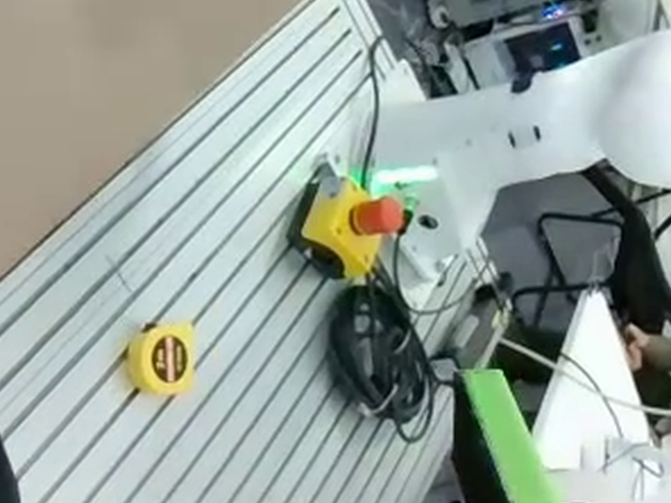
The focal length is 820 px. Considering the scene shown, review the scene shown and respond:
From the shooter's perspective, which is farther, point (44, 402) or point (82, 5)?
point (44, 402)

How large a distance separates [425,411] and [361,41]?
1.496ft

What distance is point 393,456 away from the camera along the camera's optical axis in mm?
960

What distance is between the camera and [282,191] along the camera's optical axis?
848 millimetres

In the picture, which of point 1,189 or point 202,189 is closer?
point 1,189

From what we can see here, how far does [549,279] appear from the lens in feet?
10.867

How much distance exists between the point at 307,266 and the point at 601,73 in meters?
0.368

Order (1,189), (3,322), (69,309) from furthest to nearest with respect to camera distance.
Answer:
(69,309) → (3,322) → (1,189)

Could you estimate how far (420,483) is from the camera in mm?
997

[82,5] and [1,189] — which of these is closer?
[1,189]

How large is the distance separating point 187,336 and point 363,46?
476 mm

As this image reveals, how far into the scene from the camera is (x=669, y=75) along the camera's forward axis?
29.05 inches

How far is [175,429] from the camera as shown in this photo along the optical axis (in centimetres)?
70.4

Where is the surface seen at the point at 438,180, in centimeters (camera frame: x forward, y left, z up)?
(91.5, -11.6, 7.8)

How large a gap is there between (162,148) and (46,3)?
10.24 inches

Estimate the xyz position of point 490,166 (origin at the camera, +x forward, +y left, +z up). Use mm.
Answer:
(885, -170, 90)

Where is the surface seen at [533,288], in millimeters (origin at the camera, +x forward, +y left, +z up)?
(3118, -764, -150)

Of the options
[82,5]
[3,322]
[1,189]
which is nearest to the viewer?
[1,189]

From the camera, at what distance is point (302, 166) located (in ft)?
2.882

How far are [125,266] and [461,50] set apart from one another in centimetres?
247.2

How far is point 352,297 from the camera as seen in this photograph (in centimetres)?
88.1

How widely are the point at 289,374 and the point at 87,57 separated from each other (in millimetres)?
432

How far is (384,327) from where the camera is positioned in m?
0.917
